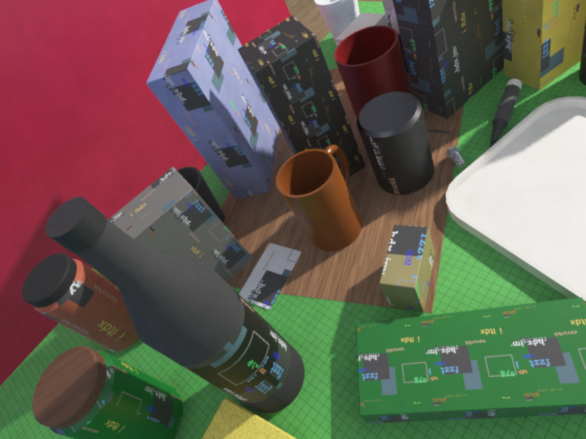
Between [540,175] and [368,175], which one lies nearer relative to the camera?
[540,175]

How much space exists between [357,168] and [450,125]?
0.455 feet

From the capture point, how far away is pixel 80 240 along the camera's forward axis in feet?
0.845

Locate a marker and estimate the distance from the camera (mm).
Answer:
(505,108), 553 mm

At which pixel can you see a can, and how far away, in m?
(397, 142), 0.482 m

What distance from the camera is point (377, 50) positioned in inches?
25.56

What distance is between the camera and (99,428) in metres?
0.398

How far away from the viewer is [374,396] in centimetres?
39.8

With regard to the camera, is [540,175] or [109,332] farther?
[109,332]

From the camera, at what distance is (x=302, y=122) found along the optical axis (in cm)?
52.3

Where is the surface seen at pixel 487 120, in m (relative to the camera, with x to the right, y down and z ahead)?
(0.257, -0.131, 0.577)

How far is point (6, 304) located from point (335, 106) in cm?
72.9

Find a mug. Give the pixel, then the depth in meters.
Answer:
[325, 204], 0.480 meters

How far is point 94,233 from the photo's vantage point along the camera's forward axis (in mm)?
261

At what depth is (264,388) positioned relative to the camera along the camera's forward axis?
409mm

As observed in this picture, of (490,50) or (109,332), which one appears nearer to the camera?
(109,332)

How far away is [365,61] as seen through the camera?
66.4 cm

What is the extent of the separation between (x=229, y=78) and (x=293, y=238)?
232 millimetres

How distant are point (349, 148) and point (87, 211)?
0.386 metres

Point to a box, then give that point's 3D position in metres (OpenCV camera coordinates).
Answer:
(408, 268), at (0.114, 0.048, 0.431)

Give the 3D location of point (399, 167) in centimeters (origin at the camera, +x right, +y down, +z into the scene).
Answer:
(12.5, -6.1, 51.3)
